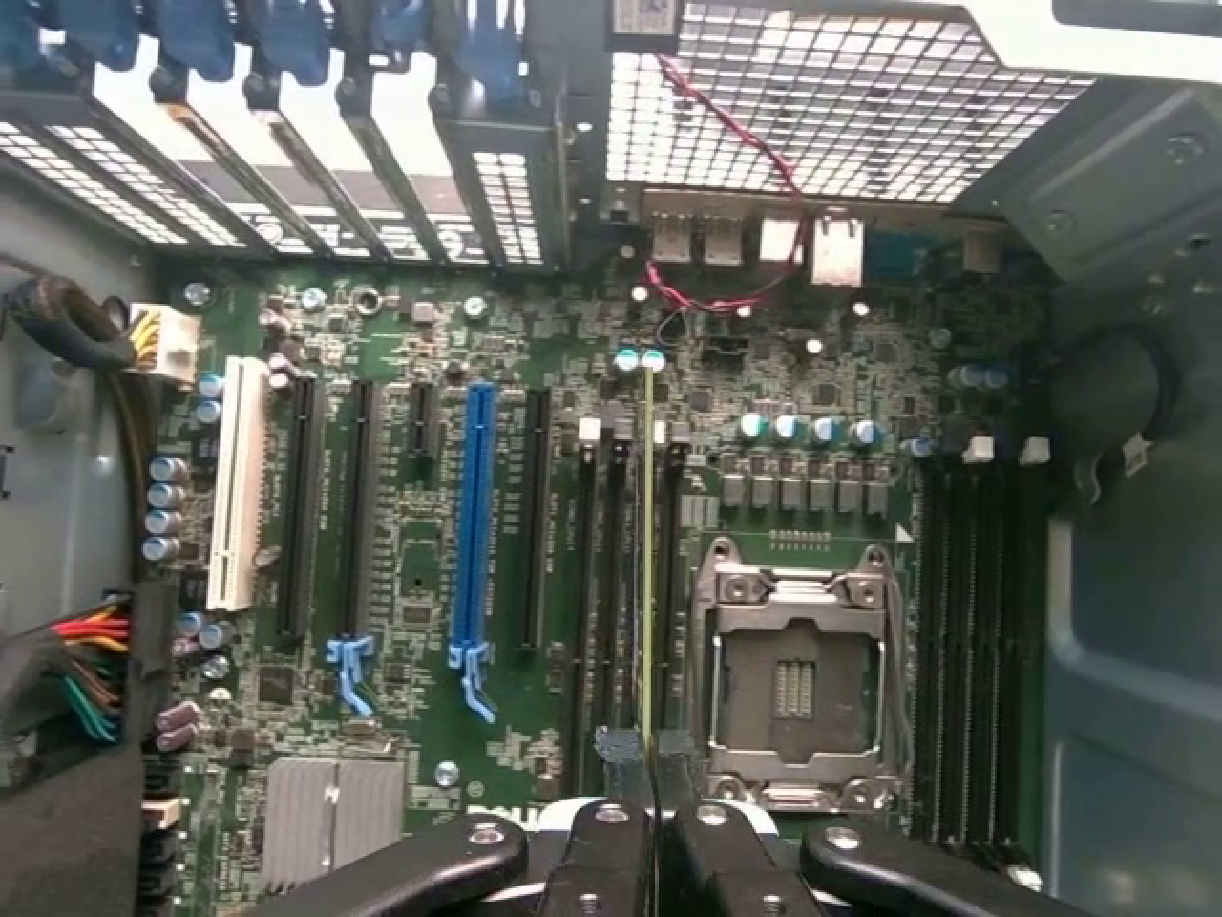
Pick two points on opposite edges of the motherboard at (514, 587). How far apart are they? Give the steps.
Real size: about 29.7 cm
Opposite edges: (179, 592), (1011, 582)
Size in pixels = sqrt((1011 - 179)^2 + (592 - 582)^2) = 832 px
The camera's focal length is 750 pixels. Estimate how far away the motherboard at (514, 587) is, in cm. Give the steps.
Distance from the camera = focal length * real size / size in pixels = 750 * 29.7 / 832 = 26.8 cm
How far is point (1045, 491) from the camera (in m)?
0.274
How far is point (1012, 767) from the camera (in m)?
0.267
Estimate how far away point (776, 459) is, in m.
0.273
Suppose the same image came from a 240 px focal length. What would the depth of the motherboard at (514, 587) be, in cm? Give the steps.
Distance from the camera = focal length * real size / size in pixels = 240 * 29.7 / 832 = 8.6 cm
